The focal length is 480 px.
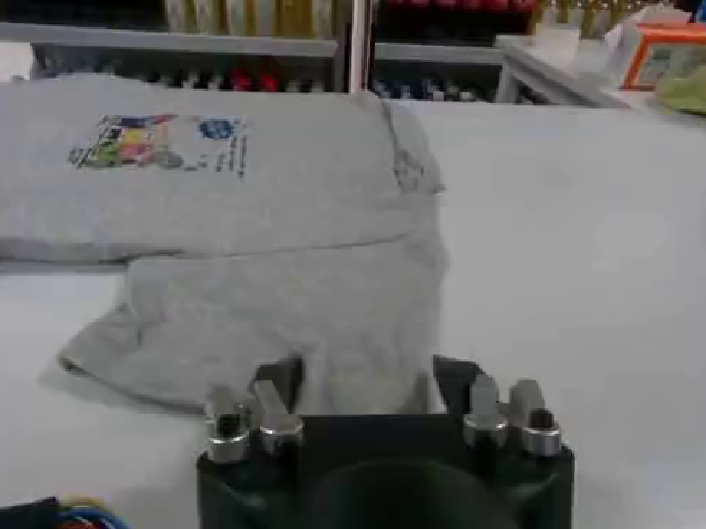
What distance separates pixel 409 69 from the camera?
1.456 metres

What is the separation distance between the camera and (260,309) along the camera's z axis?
0.254 meters

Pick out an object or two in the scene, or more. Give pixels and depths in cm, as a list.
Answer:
- grey cloth (324, 316): 25.5 cm

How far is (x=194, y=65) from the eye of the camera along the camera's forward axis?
4.448 feet

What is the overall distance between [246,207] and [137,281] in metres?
0.102

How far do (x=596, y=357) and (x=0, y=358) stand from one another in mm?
289

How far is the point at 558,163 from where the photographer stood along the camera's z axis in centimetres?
46.8

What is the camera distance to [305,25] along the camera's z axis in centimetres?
123.2

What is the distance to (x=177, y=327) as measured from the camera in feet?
0.775

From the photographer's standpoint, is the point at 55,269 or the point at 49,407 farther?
the point at 55,269

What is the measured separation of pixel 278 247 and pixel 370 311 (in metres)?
0.078

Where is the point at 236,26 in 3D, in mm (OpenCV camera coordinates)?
(-293, -596, 1202)

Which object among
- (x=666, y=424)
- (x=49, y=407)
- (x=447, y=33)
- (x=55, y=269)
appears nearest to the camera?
(x=49, y=407)

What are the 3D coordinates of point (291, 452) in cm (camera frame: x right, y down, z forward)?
(-1.7, 5.2, 13.0)

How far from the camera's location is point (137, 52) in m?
1.349

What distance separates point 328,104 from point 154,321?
0.370 meters

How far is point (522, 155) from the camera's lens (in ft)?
1.564

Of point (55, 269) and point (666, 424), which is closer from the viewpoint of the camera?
point (666, 424)
